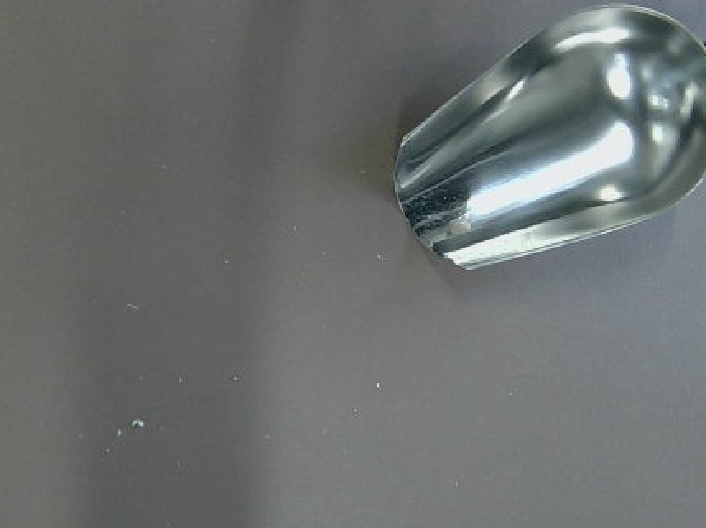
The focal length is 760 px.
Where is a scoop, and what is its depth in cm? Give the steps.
Position in the image: (560, 137)
Endpoints: (584, 10), (679, 199)
Size in pixels = sqrt((679 - 584)^2 + (199 - 10)^2) = 212 px
Actual size: about 9.6 cm
Distance from the camera = focal length * actual size / size in pixels = 760 * 9.6 / 212 = 34.4 cm
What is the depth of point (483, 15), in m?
0.378
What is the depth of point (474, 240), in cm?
36.3
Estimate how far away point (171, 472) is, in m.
0.374
